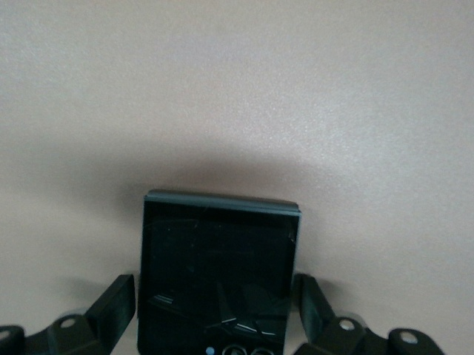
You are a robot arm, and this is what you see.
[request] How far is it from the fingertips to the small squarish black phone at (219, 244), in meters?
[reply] 0.04
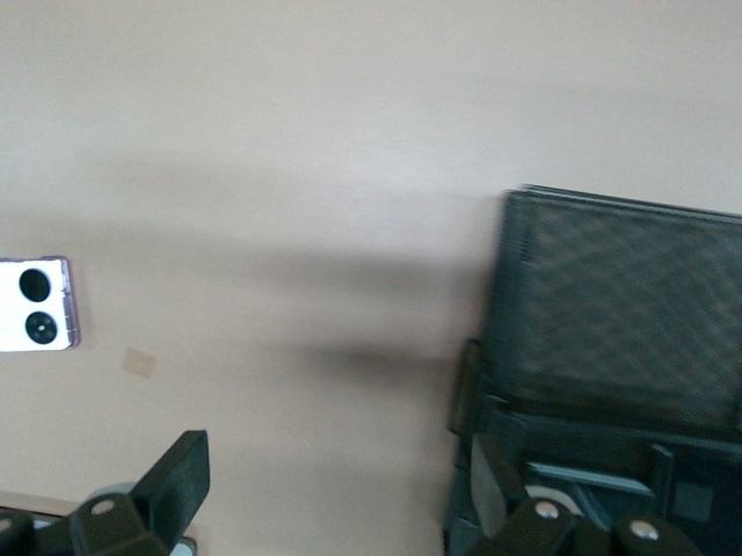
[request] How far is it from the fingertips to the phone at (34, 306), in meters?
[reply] 0.40
